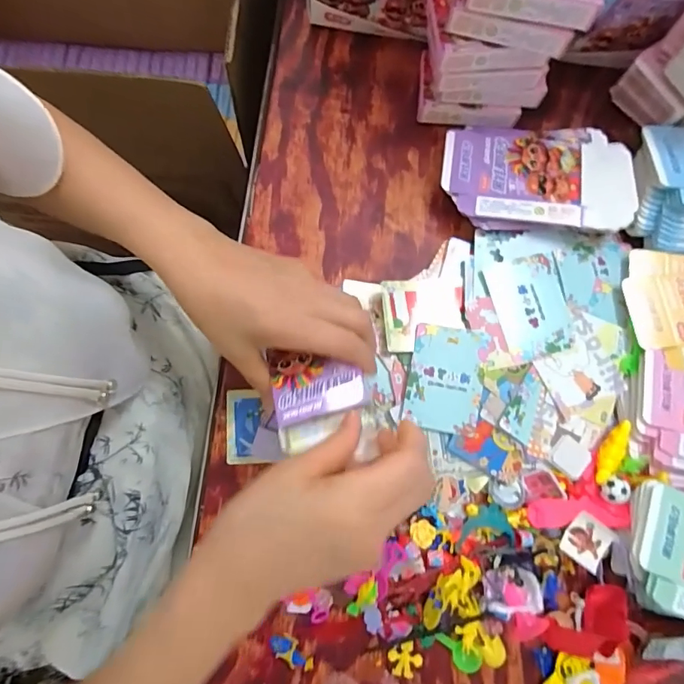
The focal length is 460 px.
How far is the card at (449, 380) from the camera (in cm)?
38.0
